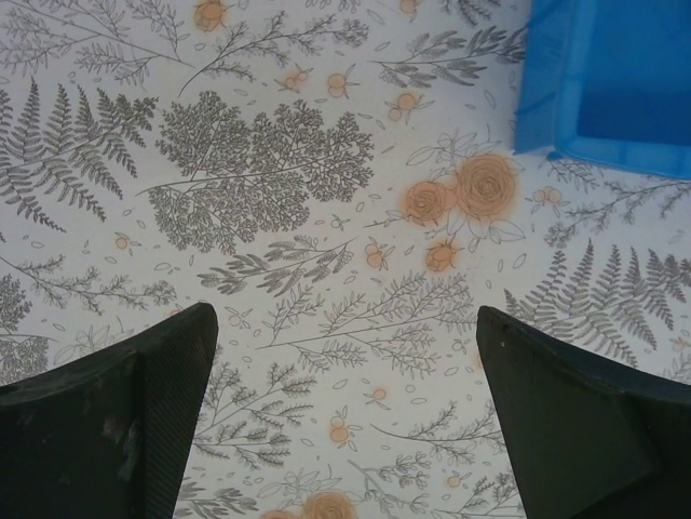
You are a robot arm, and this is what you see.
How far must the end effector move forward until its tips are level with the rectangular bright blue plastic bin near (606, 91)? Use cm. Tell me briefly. 18.2 centimeters along the approach axis.
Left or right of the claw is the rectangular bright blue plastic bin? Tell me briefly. Right for the rectangular bright blue plastic bin.
